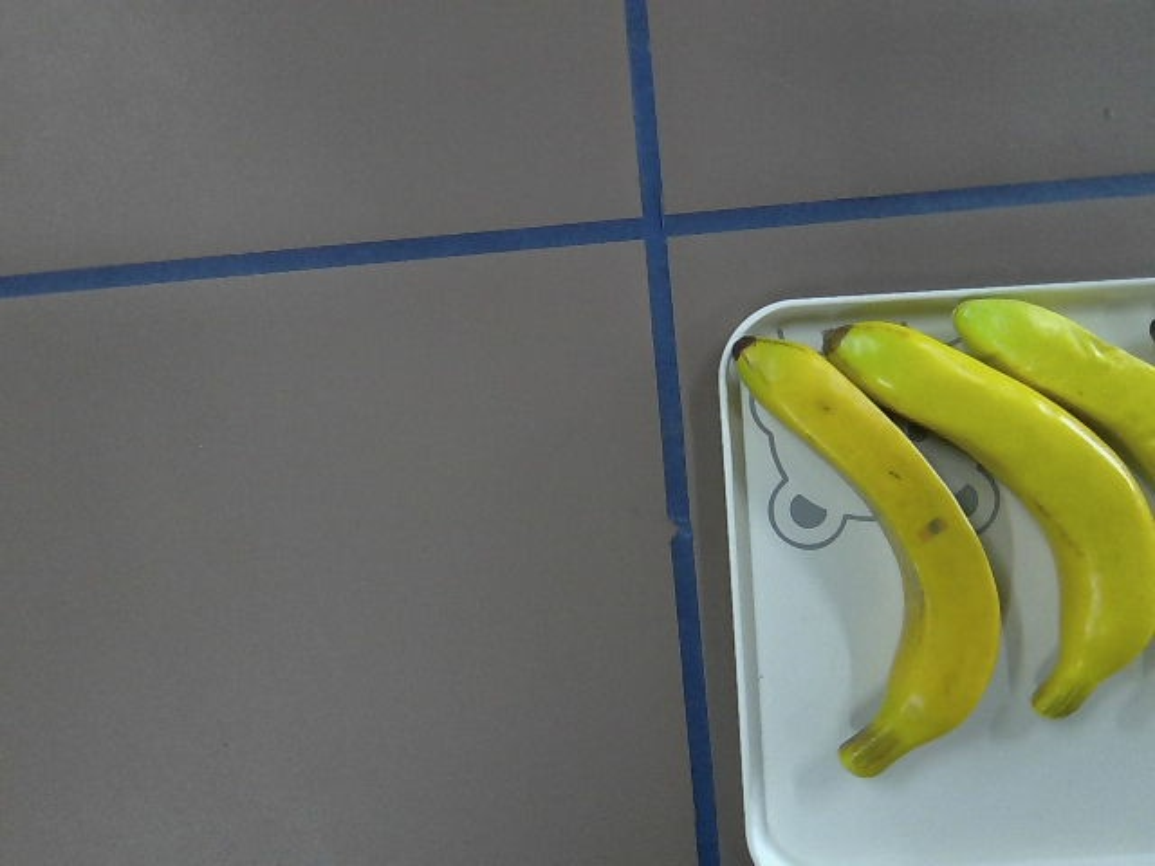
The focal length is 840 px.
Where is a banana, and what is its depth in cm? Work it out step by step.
Location: (1076, 486)
Edges: (935, 340), (1126, 663)
Span in the image = sqrt((1126 - 935)**2 + (663 - 340)**2) = 375 px
Actual span ~ 16.0 cm
Distance from the camera = focal length * actual span / span in the image = 840 * 16.0 / 375 = 35.8 cm
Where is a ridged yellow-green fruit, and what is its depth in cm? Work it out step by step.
Location: (1020, 338)
Edges: (1053, 397), (1097, 335)
Span in the image = sqrt((1097 - 1053)**2 + (397 - 335)**2) = 76 px
Actual span ~ 3.0 cm
Distance from the camera = focal length * actual span / span in the image = 840 * 3.0 / 76 = 33.2 cm
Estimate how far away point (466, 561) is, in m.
0.38
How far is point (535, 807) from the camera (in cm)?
37.9
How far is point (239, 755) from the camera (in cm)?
38.0
